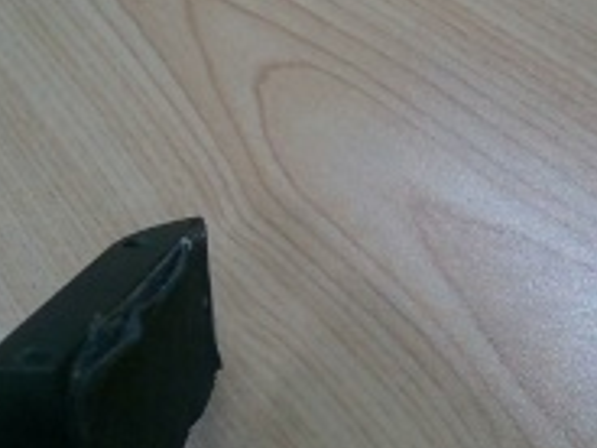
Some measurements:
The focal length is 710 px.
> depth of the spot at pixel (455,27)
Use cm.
13.4 centimetres.
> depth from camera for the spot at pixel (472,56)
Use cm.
13.0 centimetres.
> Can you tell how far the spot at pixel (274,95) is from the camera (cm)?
13.8 centimetres.
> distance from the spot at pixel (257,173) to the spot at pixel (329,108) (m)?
0.018 metres.
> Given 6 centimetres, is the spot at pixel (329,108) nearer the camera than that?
No.
